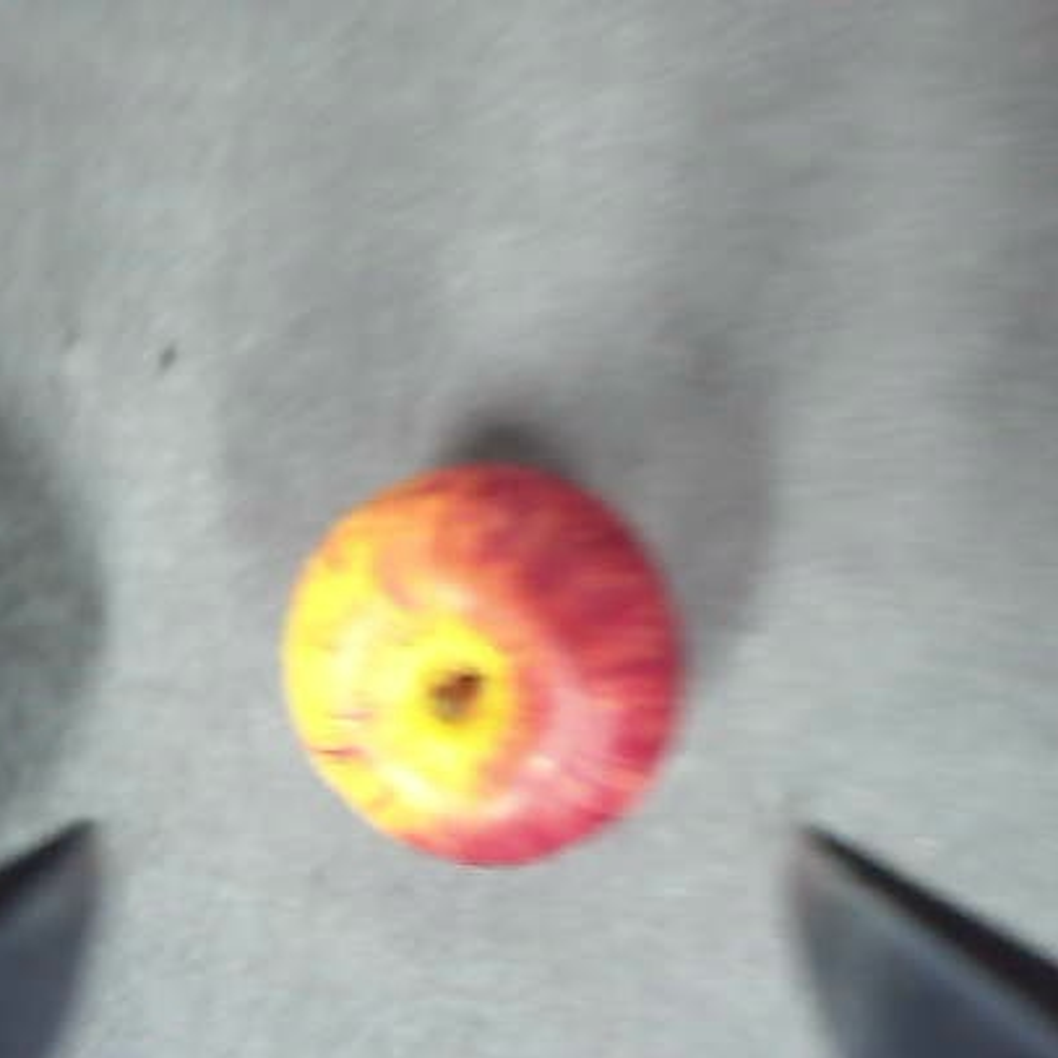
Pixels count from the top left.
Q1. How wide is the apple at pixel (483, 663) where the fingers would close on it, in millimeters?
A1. 72mm

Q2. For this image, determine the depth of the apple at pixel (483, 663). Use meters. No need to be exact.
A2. 0.21m

